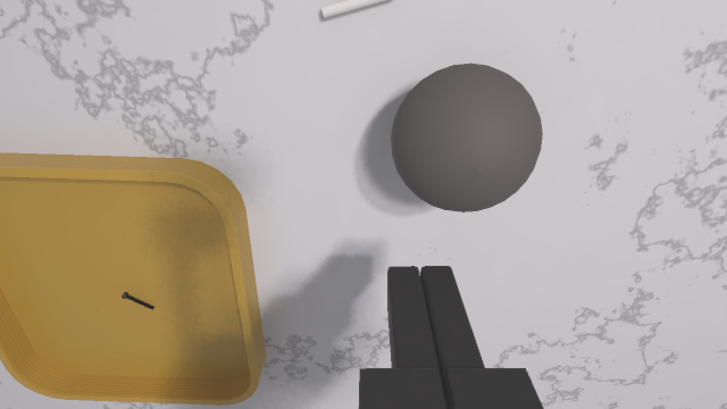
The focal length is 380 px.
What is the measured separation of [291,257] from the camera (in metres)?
0.248

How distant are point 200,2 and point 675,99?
0.804 ft

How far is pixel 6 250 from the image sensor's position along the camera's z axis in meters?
0.247

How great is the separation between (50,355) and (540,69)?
0.395m

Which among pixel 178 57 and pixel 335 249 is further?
pixel 335 249

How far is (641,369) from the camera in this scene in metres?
0.290

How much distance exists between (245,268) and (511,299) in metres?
0.180

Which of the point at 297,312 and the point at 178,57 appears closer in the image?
the point at 178,57

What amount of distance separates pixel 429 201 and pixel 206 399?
242mm

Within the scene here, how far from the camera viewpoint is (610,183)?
21.9cm

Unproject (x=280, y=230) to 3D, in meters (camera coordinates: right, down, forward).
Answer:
(-0.053, 0.016, 0.239)

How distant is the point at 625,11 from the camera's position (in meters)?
0.178

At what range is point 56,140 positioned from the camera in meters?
0.214

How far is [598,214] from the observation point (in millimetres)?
228

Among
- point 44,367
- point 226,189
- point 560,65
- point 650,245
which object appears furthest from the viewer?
point 44,367

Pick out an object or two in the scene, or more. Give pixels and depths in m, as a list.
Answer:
- ball (466, 138): 0.142 m
- tray (135, 253): 0.246 m
- bolt (136, 300): 0.261 m

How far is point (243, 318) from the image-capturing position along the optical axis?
246 mm

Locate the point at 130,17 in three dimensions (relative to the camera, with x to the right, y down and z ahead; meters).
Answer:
(-0.114, -0.091, 0.184)
